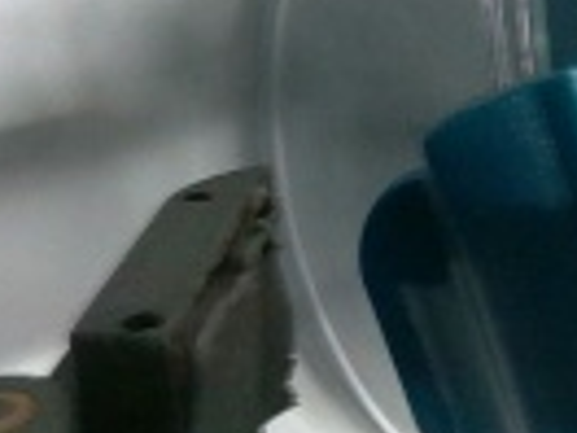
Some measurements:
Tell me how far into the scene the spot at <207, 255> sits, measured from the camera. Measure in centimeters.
8.1

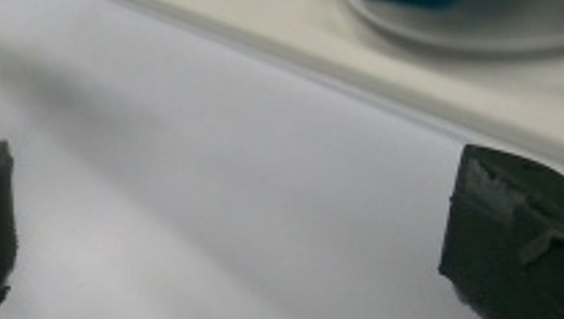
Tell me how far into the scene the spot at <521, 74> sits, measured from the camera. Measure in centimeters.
20.4

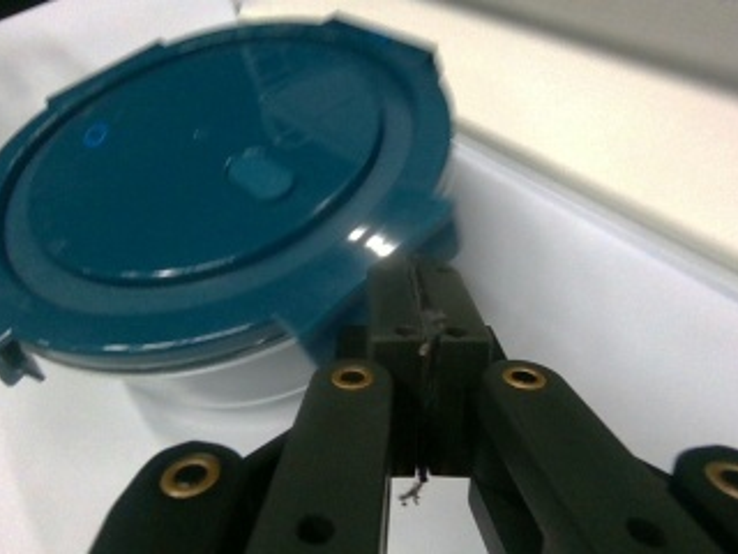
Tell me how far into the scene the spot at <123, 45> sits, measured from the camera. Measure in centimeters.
35.8

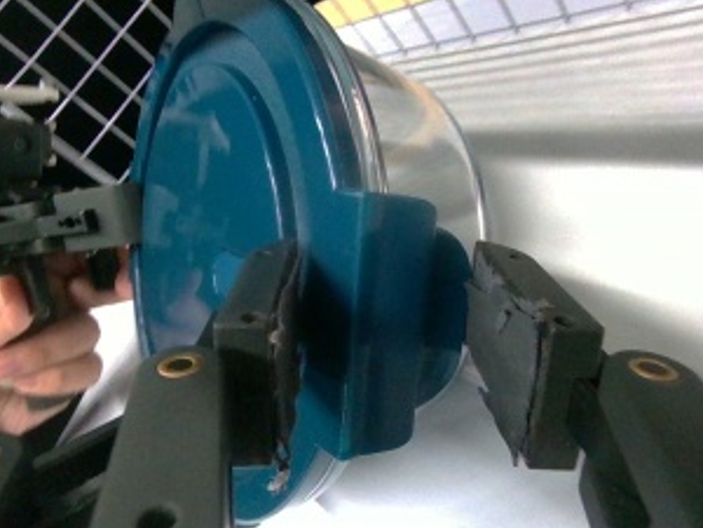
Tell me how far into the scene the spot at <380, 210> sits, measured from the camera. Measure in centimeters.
8.2

